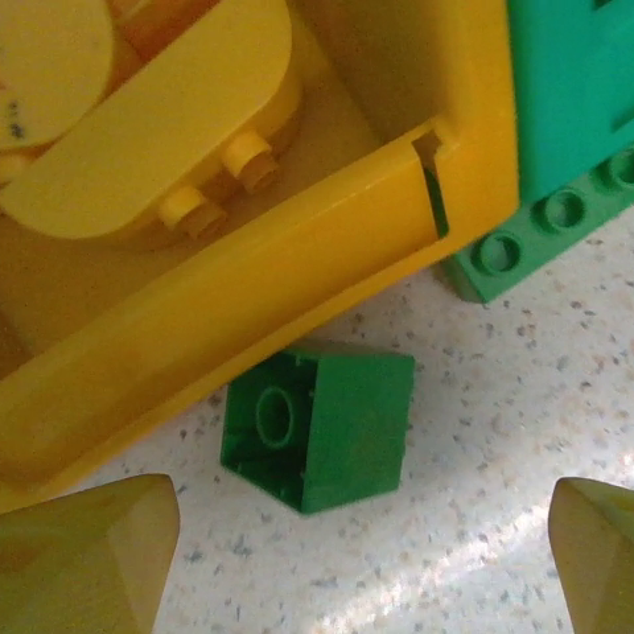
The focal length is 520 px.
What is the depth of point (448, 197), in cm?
8.7
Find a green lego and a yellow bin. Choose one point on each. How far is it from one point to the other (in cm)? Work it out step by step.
Green lego: pixel (316, 425), depth ≈ 9.8 cm
Yellow bin: pixel (71, 344), depth ≈ 8.2 cm
Offset across the image ≈ 4.1 cm
Depth offset = 9.8 - 8.2 = 1.6 cm
Total distance = sqrt(offset across the image^2 + depth offset^2) = sqrt(4.1^2 + 1.6^2) = 4.4 cm
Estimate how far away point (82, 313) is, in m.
0.121
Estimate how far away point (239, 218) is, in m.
0.122
